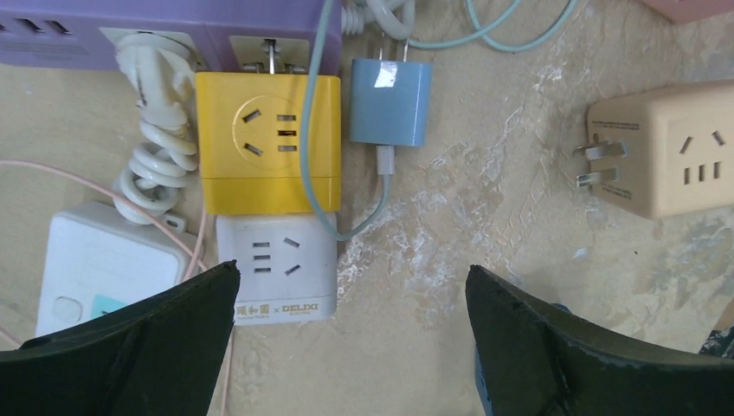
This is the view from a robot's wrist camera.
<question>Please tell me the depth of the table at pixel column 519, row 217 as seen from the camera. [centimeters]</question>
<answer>Around 23.2 cm</answer>
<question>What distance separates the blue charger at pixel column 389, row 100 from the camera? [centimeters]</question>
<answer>Around 18.8 cm</answer>
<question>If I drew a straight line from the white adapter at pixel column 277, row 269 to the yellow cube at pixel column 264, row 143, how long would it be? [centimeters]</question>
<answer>Around 6.0 cm</answer>
